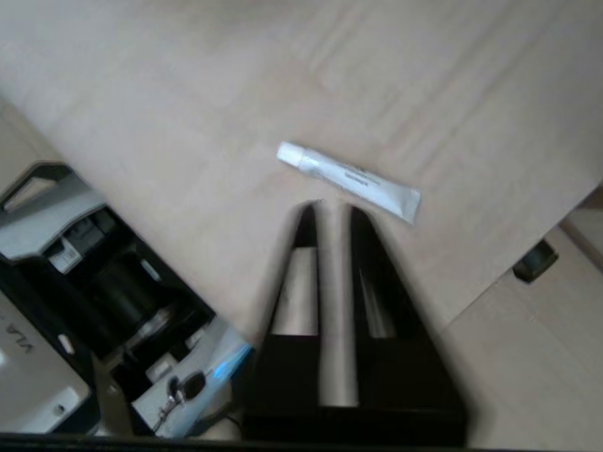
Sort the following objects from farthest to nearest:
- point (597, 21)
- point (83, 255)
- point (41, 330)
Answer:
point (83, 255) > point (41, 330) > point (597, 21)

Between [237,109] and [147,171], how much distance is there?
5.7 centimetres

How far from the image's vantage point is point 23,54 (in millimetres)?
209

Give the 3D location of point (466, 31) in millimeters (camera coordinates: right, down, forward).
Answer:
(82, -97, 201)

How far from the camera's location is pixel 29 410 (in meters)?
0.332

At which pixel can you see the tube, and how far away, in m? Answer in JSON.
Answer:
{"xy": [350, 180], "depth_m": 0.205}

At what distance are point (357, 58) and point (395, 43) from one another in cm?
2.0

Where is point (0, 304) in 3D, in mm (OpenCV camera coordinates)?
(-292, 76, 388)

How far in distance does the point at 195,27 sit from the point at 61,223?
67.7 centimetres

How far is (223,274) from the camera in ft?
0.704

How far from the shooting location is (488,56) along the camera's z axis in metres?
0.202

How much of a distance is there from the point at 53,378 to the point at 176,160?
0.296 metres

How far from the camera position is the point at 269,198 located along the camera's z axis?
210 millimetres

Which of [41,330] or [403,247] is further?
[41,330]

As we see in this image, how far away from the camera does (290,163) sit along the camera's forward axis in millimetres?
207

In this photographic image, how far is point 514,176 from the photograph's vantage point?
205mm

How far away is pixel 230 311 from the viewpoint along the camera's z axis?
0.222 m

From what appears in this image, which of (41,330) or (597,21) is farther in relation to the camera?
(41,330)
